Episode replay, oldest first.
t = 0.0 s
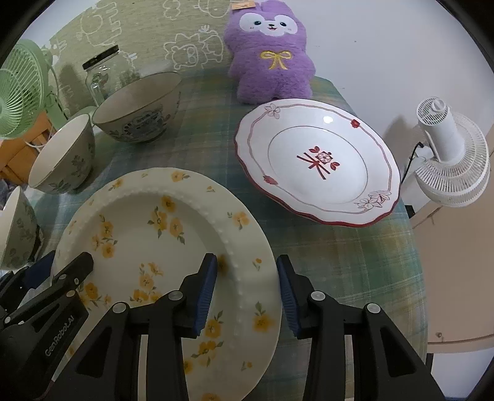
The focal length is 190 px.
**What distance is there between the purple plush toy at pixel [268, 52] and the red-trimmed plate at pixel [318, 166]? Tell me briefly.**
It's about 7.2 inches.

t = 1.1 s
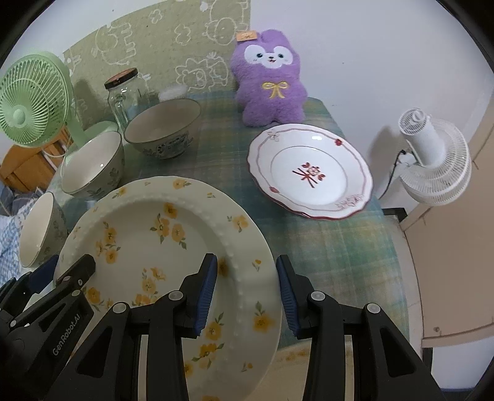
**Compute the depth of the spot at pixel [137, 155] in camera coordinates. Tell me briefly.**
Estimated at 11.9 inches.

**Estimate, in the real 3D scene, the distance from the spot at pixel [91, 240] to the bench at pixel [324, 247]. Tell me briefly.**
It comes to 9.8 inches.

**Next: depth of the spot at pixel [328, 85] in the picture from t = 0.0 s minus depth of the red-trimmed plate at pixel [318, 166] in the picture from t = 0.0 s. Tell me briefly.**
Roughly 4.5 inches.

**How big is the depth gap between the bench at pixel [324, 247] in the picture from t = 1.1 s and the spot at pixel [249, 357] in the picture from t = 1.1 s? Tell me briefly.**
Depth difference is 5.0 inches.

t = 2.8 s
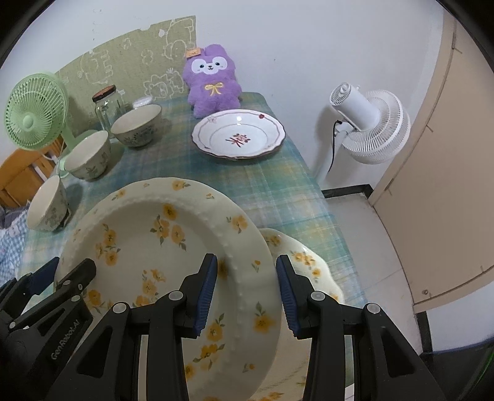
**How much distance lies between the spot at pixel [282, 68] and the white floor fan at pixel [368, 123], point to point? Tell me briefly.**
That's roughly 12.7 inches.

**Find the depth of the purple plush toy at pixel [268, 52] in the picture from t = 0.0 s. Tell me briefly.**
It's roughly 7.7 inches from the lens.

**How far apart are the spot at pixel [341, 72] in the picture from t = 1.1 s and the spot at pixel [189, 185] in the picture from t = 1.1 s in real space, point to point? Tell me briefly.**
The distance is about 18.9 inches.

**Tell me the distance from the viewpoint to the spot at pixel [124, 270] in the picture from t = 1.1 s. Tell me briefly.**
The depth is 5.3 inches.

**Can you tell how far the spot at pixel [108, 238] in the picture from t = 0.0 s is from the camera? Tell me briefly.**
Somewhere near 5.5 inches.

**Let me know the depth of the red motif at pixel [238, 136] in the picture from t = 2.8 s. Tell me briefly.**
I'd estimate 14.5 inches.

